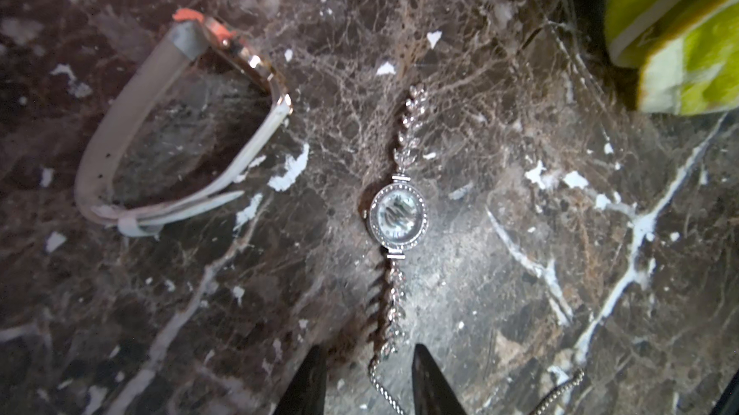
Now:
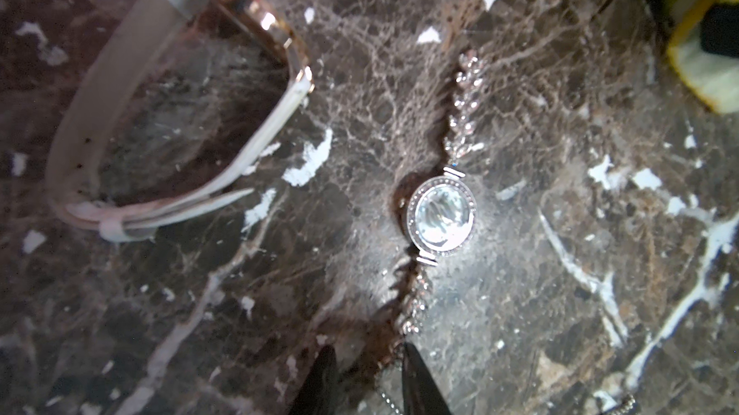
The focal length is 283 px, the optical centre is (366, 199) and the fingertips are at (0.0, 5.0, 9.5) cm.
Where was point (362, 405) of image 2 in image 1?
[341, 382]
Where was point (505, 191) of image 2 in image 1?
[456, 192]
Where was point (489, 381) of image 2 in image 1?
[453, 358]
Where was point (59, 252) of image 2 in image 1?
[77, 250]
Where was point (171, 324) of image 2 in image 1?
[171, 312]
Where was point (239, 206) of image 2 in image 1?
[231, 208]
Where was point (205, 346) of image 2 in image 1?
[201, 331]
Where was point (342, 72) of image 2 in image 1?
[316, 98]
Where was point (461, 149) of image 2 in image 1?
[406, 160]
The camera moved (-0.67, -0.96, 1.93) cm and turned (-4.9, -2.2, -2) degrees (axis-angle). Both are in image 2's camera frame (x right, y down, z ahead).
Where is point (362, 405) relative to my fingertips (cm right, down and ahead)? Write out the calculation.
Match in image 1: (341, 382)
Lens distortion: small
Corrected for the turn = (341, 382) rotated by (4.9, 2.2, 2) degrees = (347, 348)
Parallax in y = 348 − 405 = -57 px
Pixels from centre = 348 − 199 = 149 px
Depth = (focal length × move down − pixels from centre × move ahead) ÷ parallax = (283 × (-0.96) − 149 × 1.93) ÷ (-57) = (-271.68 − 287.57) ÷ (-57) = -559.25 ÷ (-57) = 9.8 cm
Right of the camera ≈ -0.1 cm
Down from the camera ≈ 6.7 cm
Offset = (right, down, depth) − fingertips = (-0.1, 6.7, 9.8) − (0.0, 5.0, 9.5) = (-0.1, 1.7, 0.3) cm
Between the fingers? maybe
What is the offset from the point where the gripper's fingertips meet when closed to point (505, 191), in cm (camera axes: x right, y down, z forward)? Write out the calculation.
Match in image 1: (456, 192)
Lens distortion: small
Corrected for the turn = (456, 192) rotated by (4.9, 2.2, 2) degrees = (469, 171)
Parallax in x = 469 − 505 = -36 px
Pixels from centre = 469 − 366 = 103 px
Depth = (focal length × move right − pixels from centre × move ahead) ÷ parallax = (283 × (-0.67) − 103 × 1.93) ÷ (-36) = (-189.61 − 198.79) ÷ (-36) = -388.4 ÷ (-36) = 10.8 cm
Right of the camera = (x − centre x) × depth ÷ focal length = (505 − 366) × 10.8 ÷ 283 = 5.3 cm
Down from the camera = (y − centre y) × depth ÷ focal length = (191 − 199) × 10.8 ÷ 283 = -0.3 cm
Offset = (right, down, depth) − fingertips = (5.3, -0.3, 10.8) − (0.0, 5.0, 9.5) = (5.3, -5.3, 1.3) cm
Between the fingers? no
